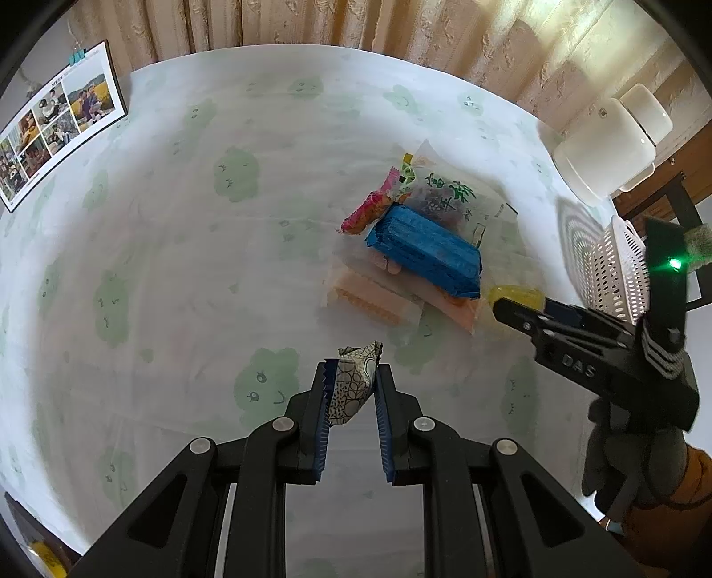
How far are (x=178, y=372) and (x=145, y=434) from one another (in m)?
0.06

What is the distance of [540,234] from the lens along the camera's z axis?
0.27 meters

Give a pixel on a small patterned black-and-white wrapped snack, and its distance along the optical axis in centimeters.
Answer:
(354, 385), 11.0 centimeters

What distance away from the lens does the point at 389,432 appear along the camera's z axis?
78mm

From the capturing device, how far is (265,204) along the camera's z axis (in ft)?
0.70

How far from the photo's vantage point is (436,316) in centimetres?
21.3

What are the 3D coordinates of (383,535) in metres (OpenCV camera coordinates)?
(0.023, 0.186, 0.159)

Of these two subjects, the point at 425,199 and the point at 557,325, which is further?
the point at 425,199

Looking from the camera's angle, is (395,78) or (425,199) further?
(395,78)

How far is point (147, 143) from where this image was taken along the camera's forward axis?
209 millimetres

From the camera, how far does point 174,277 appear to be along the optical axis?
7.22 inches

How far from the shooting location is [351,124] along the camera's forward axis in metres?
0.25

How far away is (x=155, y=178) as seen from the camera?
200mm

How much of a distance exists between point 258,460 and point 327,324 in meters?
0.14

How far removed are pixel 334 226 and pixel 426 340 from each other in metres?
0.12

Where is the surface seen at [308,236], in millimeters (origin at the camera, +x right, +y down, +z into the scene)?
(-36, -52, 212)

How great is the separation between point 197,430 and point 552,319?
0.842ft

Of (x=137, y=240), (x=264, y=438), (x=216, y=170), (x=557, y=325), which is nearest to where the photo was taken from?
(x=264, y=438)
